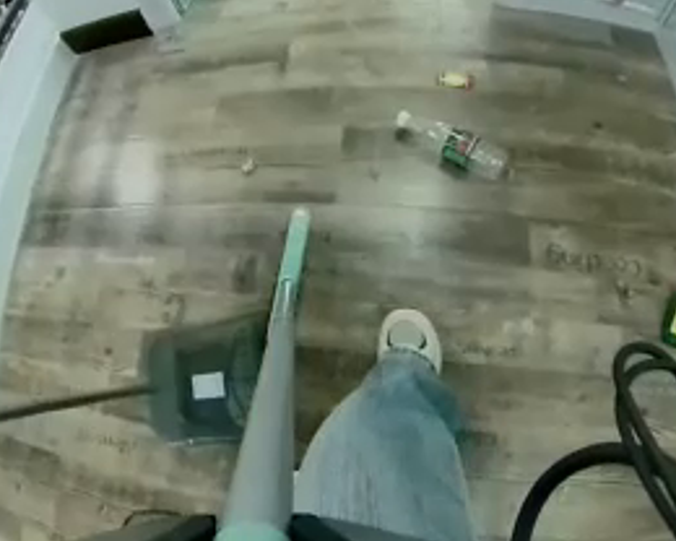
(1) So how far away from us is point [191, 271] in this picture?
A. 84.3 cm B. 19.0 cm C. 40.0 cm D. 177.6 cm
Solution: A
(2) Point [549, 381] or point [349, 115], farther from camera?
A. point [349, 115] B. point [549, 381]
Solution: A
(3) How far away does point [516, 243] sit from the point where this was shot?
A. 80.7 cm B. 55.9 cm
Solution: A
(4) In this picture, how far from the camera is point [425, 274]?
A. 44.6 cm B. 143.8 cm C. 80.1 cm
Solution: C
